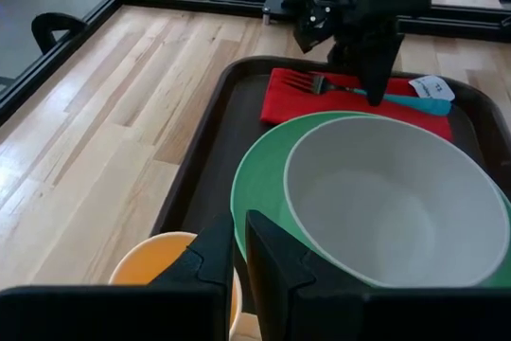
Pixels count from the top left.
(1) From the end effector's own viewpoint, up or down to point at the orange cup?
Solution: The answer is down.
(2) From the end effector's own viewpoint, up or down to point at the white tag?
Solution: The answer is up.
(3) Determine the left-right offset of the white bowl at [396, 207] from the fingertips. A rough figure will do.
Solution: My estimate is 17 cm to the right.
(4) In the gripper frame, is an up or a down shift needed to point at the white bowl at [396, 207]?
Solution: In the end effector's frame, the vertical direction toward the white bowl at [396, 207] is down.
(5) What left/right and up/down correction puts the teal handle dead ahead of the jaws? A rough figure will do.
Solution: Jog 27 cm to the right and 0 cm up.
